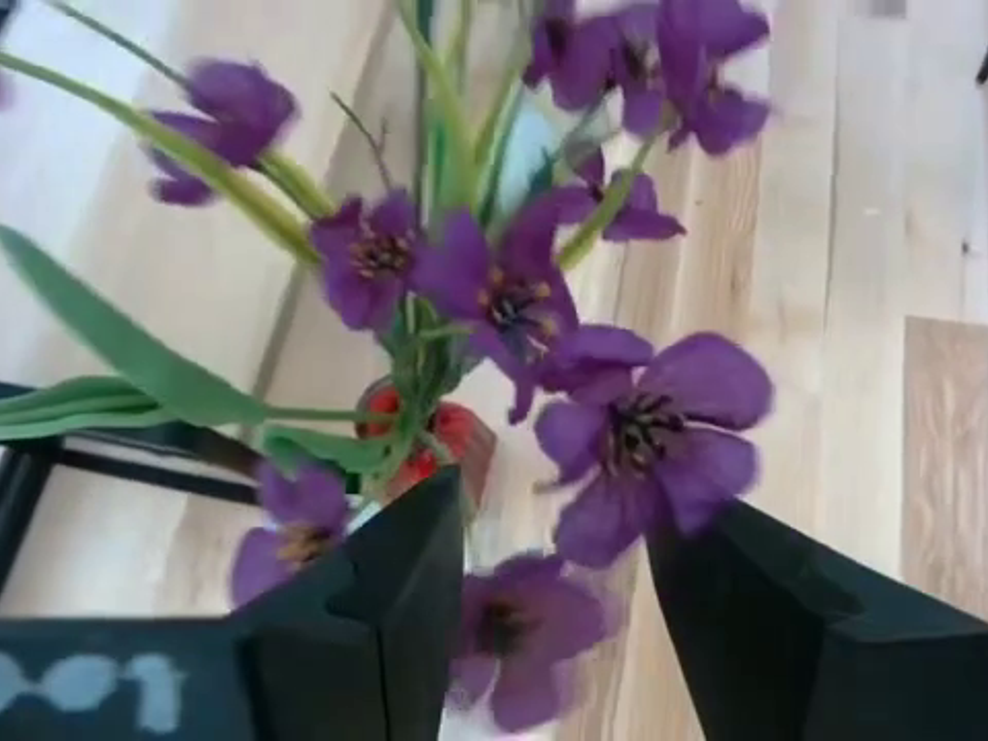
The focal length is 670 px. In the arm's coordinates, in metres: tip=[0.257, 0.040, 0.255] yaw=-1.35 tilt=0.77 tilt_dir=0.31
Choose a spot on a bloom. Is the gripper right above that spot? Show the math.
Bloom: at (688, 470)
Where the gripper would land: (564, 616)
Offset right in the image ≈ 0.017 m
Offset up in the image ≈ -0.003 m
Image right, in the arm's axes = (cos(yaw), sin(yaw)) = (cos(-1.35), sin(-1.35)) = (0.219, -0.976)
Image up, in the arm's axes = (-sin(yaw), cos(yaw)) = (0.976, 0.219)
Move = offset right × image right + offset up × image up = 0.017 × (0.219, -0.976) + (-0.003) × (0.976, 0.219) = (0.001, -0.017) m
Goal = tip + move = (0.257, 0.040) + (0.001, -0.017) = (0.258, 0.023) m
Length of the move = √(0.001² + (-0.017)²) = 0.017 m
Lined up (within 0.02 m)? 0.017 < 0.02, so yes
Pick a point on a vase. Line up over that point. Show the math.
Vase: at (464, 433)
Where the gripper would land: (564, 616)
Offset right in the image ≈ -0.046 m
Offset up in the image ≈ 0.083 m
Image right, in the arm's axes = (cos(yaw), sin(yaw)) = (cos(-1.35), sin(-1.35)) = (0.219, -0.976)
Image up, in the arm's axes = (-sin(yaw), cos(yaw)) = (0.976, 0.219)
Move = offset right × image right + offset up × image up = -0.046 × (0.219, -0.976) + 0.083 × (0.976, 0.219) = (0.071, 0.063) m
Goal = tip + move = (0.257, 0.040) + (0.071, 0.063) = (0.328, 0.103) m
Length of the move = √(0.071² + 0.063²) = 0.095 m
Lined up to begin with (within 0.02 m)? 0.095 ≥ 0.02, so no
